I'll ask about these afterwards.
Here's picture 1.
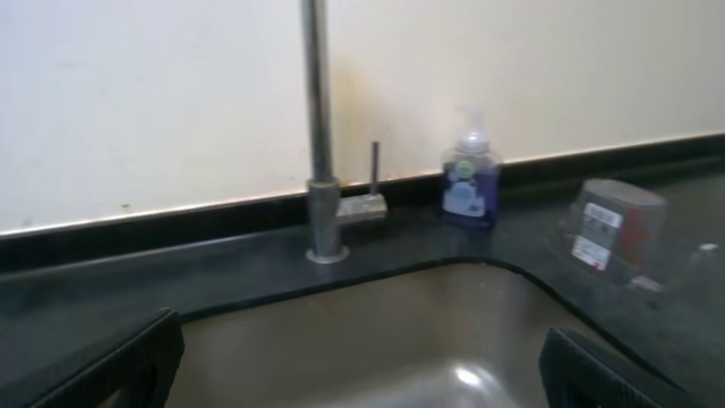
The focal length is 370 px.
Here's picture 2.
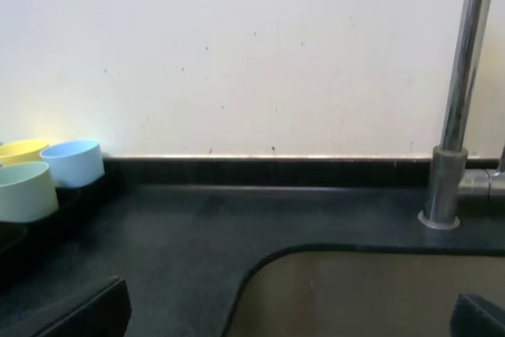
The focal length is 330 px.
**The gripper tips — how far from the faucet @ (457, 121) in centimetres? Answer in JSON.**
{"result_cm": 33.7}

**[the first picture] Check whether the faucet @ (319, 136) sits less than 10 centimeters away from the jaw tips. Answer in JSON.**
{"result": false}

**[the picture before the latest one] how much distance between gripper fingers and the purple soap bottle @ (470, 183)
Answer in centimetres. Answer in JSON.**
{"result_cm": 43.6}

